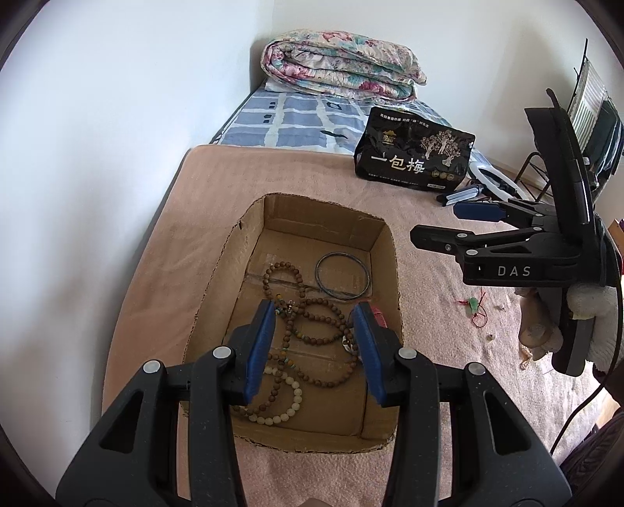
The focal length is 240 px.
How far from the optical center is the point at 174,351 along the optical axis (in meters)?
0.207

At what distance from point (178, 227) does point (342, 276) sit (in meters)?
0.246

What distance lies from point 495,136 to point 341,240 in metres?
2.056

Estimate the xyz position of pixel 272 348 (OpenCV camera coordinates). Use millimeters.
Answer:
(-40, 104, 225)

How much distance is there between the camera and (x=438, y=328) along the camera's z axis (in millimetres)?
266

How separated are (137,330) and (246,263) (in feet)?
0.527

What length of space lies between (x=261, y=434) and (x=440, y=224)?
426 mm

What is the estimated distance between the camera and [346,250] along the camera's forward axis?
327 mm

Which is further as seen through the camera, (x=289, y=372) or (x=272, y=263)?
(x=272, y=263)

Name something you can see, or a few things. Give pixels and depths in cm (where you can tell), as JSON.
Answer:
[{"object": "brown bead strands", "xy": [312, 312]}, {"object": "pale bead bracelet", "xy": [285, 406]}, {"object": "cardboard box", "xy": [324, 217], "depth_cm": 30.7}, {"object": "thin bangle", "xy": [342, 275]}]

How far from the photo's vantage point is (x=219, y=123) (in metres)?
0.590

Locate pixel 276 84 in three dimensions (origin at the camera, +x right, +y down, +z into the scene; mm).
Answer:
(-155, -689, 856)

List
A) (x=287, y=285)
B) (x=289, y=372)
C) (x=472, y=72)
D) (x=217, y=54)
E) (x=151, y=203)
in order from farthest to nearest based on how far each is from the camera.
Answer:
(x=472, y=72) → (x=217, y=54) → (x=151, y=203) → (x=287, y=285) → (x=289, y=372)

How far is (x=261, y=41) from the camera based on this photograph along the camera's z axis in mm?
815

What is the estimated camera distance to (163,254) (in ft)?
0.927

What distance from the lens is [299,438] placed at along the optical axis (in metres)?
0.154

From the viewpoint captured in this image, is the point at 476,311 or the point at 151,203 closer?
the point at 476,311

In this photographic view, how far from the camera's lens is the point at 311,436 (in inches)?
6.47
